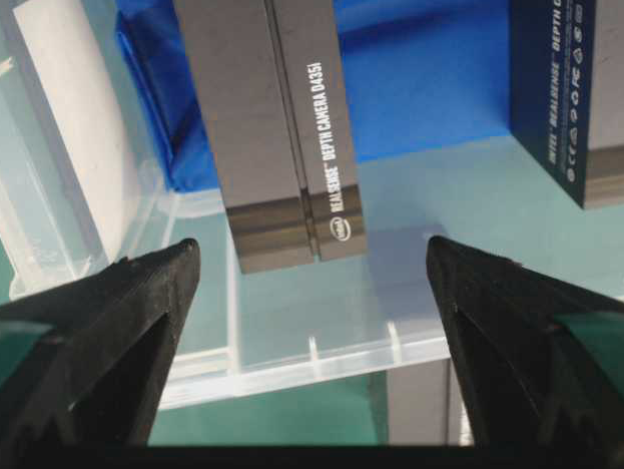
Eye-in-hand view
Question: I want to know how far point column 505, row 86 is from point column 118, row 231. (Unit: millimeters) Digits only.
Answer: 208

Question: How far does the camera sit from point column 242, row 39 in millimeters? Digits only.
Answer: 223

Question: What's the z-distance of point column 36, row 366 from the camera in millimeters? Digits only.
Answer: 90

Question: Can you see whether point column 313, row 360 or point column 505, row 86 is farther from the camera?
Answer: point column 505, row 86

